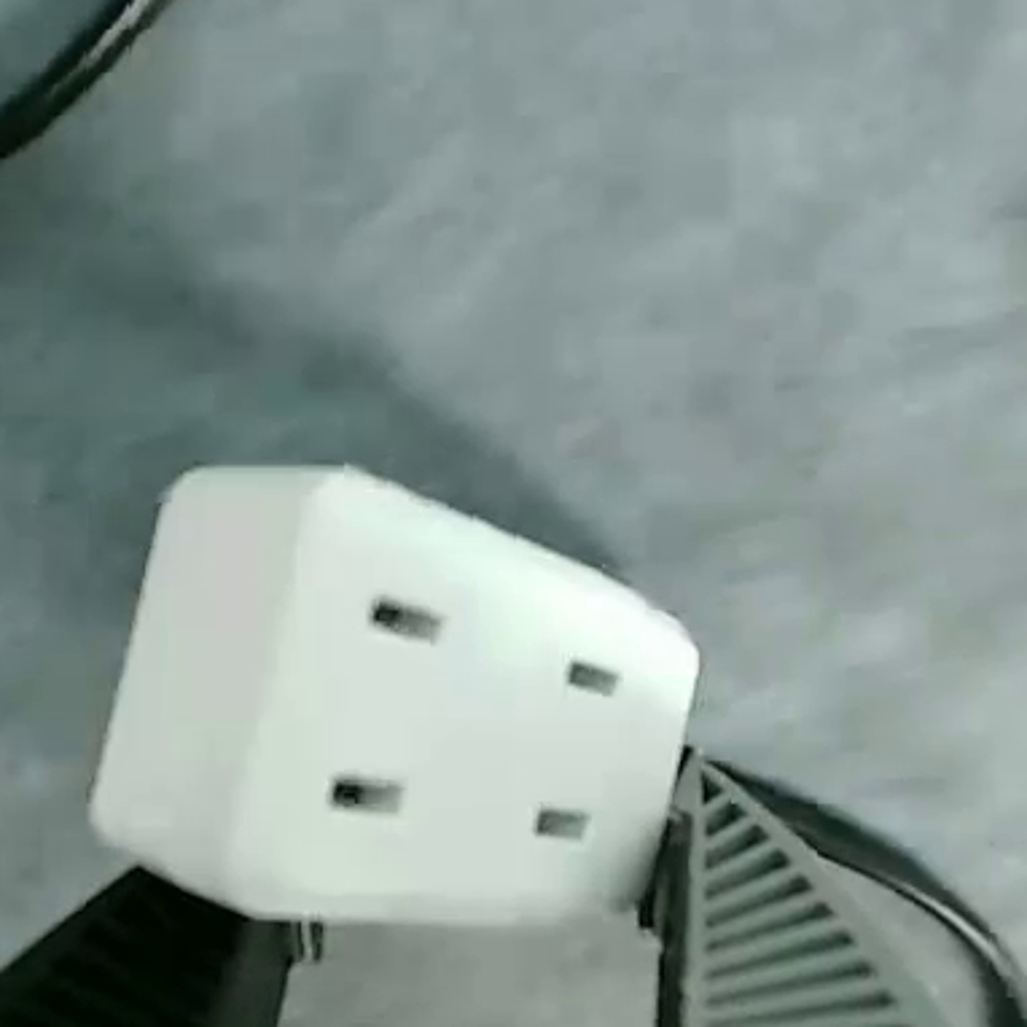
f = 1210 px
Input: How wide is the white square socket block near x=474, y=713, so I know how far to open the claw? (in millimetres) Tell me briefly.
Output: The estimated width of the white square socket block near x=474, y=713 is 34 mm.
